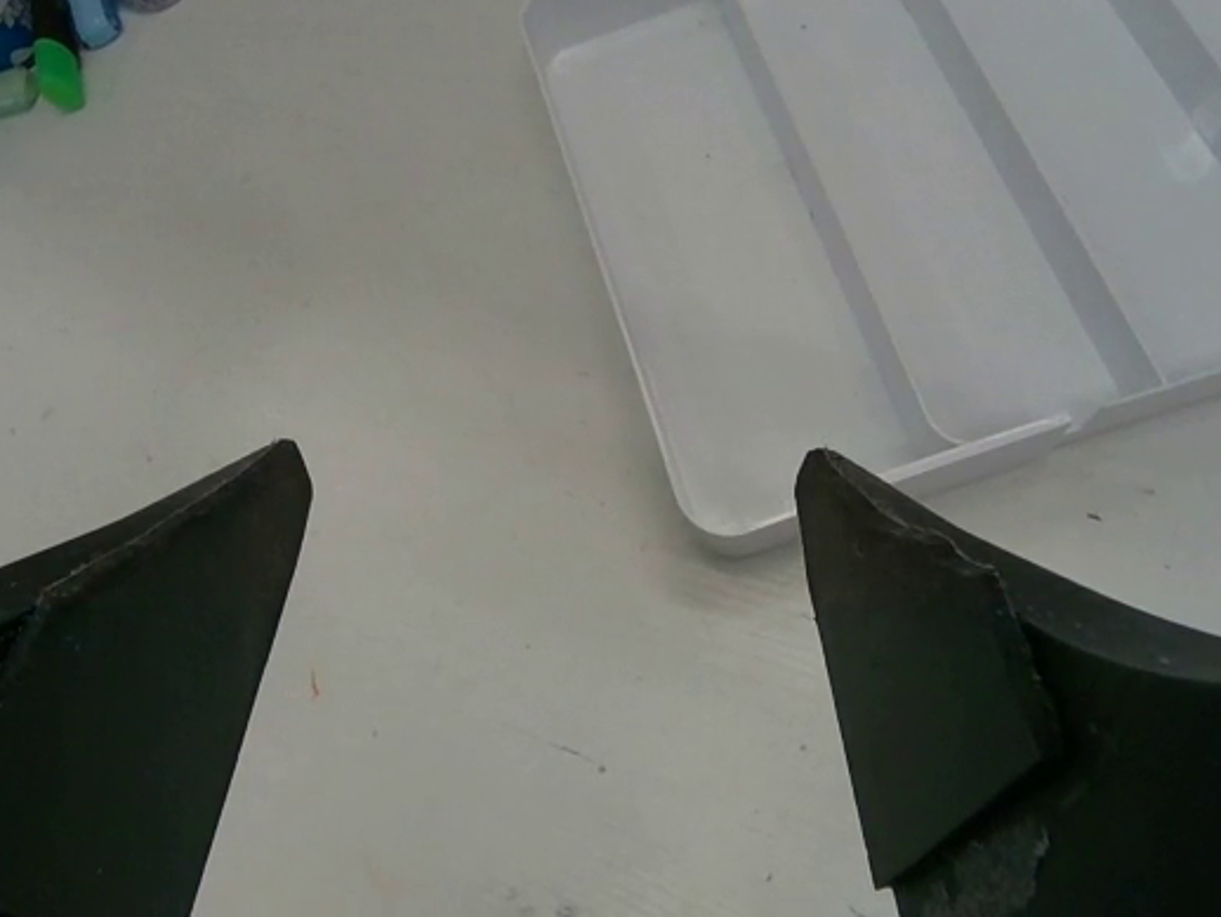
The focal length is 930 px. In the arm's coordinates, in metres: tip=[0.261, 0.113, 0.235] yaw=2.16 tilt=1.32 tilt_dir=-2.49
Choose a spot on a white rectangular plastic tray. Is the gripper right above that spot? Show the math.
White rectangular plastic tray: at (958, 185)
Going straight down, the gripper lands at: (695, 651)
Error right in the image ≈ 0.121 m
Error up in the image ≈ 0.188 m
Image right, in the arm's axes = (cos(yaw), sin(yaw)) = (cos(2.16), sin(2.16)) = (-0.556, 0.831)
Image up, in the arm's axes = (-sin(yaw), cos(yaw)) = (-0.831, -0.556)
Move = error right * image right + error up * image up = 0.121 * (-0.556, 0.831) + 0.188 * (-0.831, -0.556) = (-0.224, -0.004) m
Goal = tip + move = (0.261, 0.113) + (-0.224, -0.004) = (0.037, 0.109) m
Length of the move = sqrt((-0.224)^2 + (-0.004)^2) = 0.224 m
Lined up (within 0.02 m)? 0.224 >= 0.02, so no
